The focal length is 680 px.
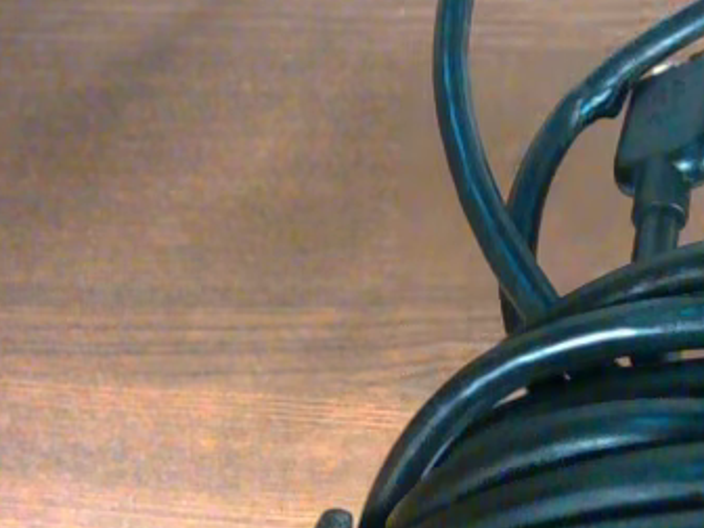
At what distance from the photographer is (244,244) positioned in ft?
1.076

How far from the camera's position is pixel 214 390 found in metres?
0.309

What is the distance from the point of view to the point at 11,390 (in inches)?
12.71

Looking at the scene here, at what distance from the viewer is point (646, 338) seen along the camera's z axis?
6.5cm

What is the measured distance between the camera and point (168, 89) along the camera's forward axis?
36.0 centimetres

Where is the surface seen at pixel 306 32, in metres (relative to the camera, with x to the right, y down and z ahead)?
(-0.022, -0.118, 0.359)

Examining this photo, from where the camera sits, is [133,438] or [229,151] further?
[229,151]

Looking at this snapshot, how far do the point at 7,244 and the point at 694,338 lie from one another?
1.142 feet

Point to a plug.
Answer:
(677, 118)

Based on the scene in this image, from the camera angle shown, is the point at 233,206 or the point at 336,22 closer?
the point at 233,206

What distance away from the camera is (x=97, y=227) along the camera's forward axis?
342 mm

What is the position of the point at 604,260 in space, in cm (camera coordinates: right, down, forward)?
(11.4, -0.1, 29.9)

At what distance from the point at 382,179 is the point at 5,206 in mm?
189

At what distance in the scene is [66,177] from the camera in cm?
35.3

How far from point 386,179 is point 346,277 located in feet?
0.169

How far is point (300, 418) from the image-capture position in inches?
11.78

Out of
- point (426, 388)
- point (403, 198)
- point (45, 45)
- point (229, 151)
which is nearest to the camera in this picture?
point (426, 388)

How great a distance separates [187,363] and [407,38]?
192 mm
